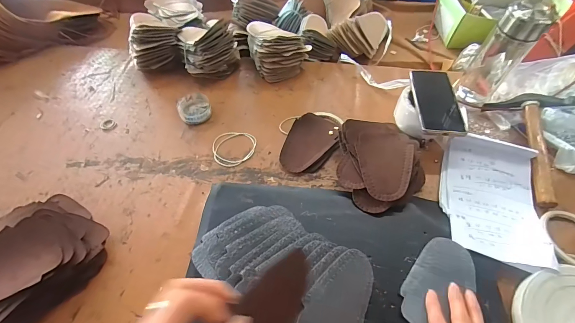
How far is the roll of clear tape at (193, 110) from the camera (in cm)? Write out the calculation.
Opposite edges: (176, 109), (211, 109)
True size ~ 7.2 cm
Size in pixels = 211 - 176 = 35 px
Focal length ~ 300 px
Depth = focal length * true size / size in pixels = 300 * 7.2 / 35 = 61.7 cm
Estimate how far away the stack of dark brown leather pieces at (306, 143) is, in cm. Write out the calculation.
Opposite edges: (282, 145), (338, 145)
True size ~ 10.4 cm
Size in pixels = 338 - 282 = 56 px
Depth = focal length * true size / size in pixels = 300 * 10.4 / 56 = 55.7 cm
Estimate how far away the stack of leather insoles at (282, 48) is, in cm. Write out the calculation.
Opposite edges: (249, 48), (311, 48)
True size ~ 14.6 cm
Size in pixels = 311 - 249 = 62 px
Depth = focal length * true size / size in pixels = 300 * 14.6 / 62 = 70.6 cm
